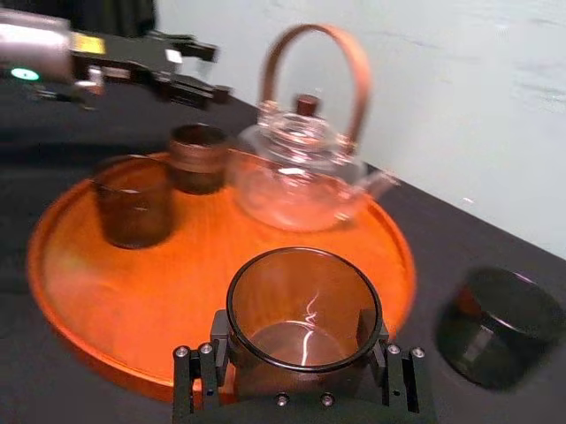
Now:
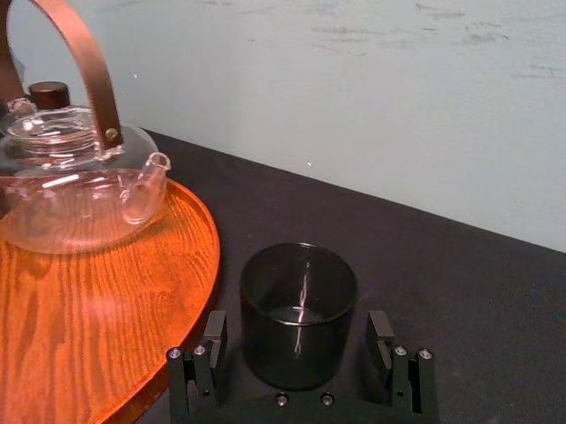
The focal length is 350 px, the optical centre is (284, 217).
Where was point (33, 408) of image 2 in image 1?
hidden
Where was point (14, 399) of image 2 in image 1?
hidden
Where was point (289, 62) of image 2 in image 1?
[481, 103]
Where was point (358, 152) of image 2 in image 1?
[527, 195]
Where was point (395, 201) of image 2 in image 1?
[554, 249]
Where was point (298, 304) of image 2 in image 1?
hidden
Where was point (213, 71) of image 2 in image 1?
[399, 96]
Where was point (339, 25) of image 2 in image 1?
[547, 80]
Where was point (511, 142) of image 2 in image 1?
out of view
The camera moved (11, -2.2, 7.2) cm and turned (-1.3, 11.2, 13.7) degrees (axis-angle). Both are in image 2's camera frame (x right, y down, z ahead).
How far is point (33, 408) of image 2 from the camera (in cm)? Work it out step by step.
In image 1: hidden, so can't triangulate
Estimated depth ≈ 18.5 cm
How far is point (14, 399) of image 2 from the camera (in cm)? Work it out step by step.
In image 1: hidden, so can't triangulate
Estimated depth ≈ 18.9 cm
